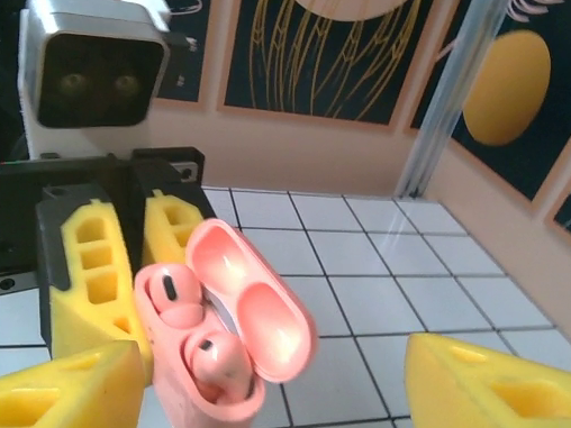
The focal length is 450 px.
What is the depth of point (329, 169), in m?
0.837
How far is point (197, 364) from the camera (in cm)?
11.5
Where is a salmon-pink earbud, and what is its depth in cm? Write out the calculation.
Position in the image: (218, 357)
Opposite edges: (209, 333), (232, 403)
Size in pixels = sqrt((232 - 209)**2 + (403 - 333)**2) = 74 px
Real size ~ 1.9 cm
Depth = focal length * real size / size in pixels = 450 * 1.9 / 74 = 11.6 cm
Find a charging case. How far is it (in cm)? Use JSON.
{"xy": [273, 324], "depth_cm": 12.3}
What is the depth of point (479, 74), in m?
0.750
